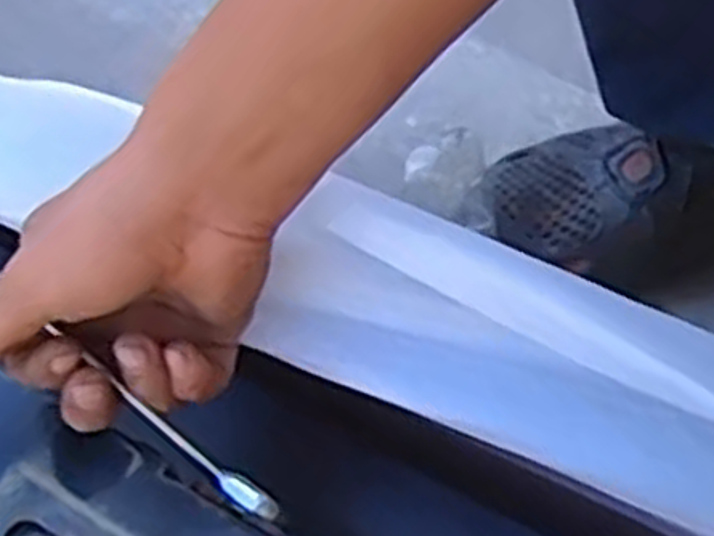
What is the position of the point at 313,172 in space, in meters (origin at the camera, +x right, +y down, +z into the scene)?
(-0.015, -0.033, 0.390)

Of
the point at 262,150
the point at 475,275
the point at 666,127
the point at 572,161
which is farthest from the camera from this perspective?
the point at 572,161

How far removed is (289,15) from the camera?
1.164 feet

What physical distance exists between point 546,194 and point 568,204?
13 mm

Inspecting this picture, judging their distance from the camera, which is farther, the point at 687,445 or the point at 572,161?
the point at 572,161

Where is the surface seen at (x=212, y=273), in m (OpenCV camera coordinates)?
(-0.050, 0.002, 0.400)

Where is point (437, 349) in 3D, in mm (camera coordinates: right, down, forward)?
(31, 31, 430)

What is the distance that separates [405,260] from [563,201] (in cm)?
16.5

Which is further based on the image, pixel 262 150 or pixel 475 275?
pixel 475 275

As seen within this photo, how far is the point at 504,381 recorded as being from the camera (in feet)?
1.393

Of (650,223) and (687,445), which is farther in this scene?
(650,223)

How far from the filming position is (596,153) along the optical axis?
588 mm

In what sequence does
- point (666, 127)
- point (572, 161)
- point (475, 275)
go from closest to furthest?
point (475, 275) → point (666, 127) → point (572, 161)

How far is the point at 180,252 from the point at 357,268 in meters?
0.074

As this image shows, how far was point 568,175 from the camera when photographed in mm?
582

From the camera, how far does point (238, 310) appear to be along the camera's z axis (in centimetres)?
42.1

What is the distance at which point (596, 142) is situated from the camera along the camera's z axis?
23.44 inches

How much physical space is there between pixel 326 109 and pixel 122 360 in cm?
11.8

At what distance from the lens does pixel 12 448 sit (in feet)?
1.478

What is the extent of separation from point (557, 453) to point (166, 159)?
17.6cm

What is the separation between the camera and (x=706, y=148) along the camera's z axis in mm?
527

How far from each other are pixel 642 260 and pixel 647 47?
0.356 ft

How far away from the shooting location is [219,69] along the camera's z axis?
0.365m
